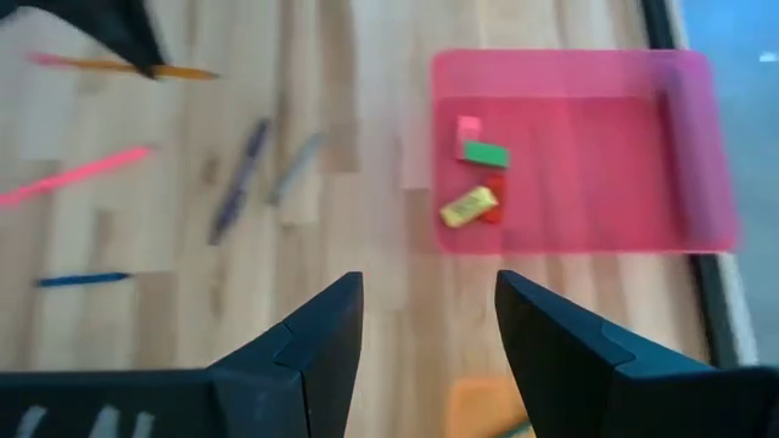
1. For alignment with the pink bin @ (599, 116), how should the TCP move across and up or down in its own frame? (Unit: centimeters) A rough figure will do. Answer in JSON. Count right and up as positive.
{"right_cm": 20, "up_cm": 1}
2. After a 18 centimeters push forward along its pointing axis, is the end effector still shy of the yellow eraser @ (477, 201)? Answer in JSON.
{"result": true}
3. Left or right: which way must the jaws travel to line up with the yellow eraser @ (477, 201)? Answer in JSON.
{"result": "right"}
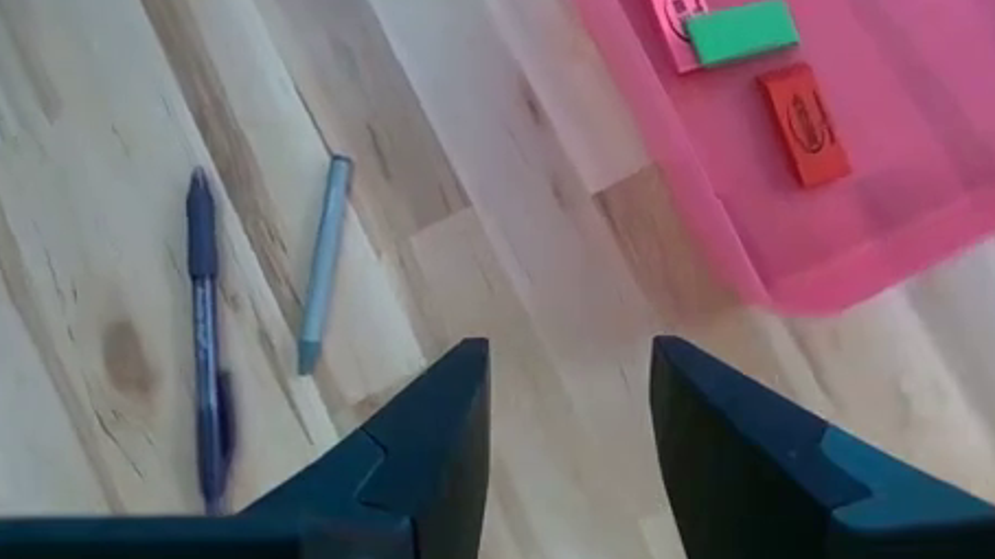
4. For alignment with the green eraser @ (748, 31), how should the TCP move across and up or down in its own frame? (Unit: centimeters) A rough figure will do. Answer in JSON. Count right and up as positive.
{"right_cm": 8, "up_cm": 4}
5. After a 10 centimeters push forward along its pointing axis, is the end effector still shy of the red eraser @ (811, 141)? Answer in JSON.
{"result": true}
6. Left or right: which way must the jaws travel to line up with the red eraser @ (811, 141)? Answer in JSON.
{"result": "right"}
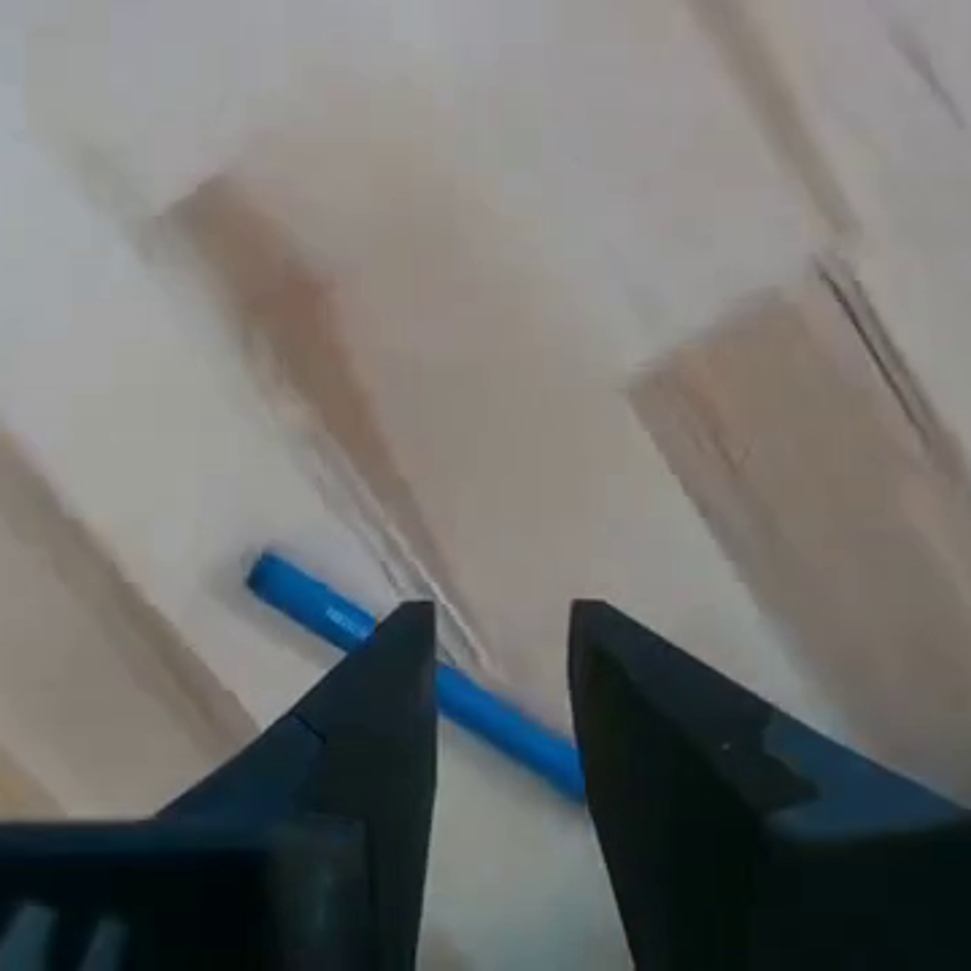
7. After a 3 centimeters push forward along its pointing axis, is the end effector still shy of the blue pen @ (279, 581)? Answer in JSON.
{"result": true}
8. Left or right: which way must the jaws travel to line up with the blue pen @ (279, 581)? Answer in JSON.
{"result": "left"}
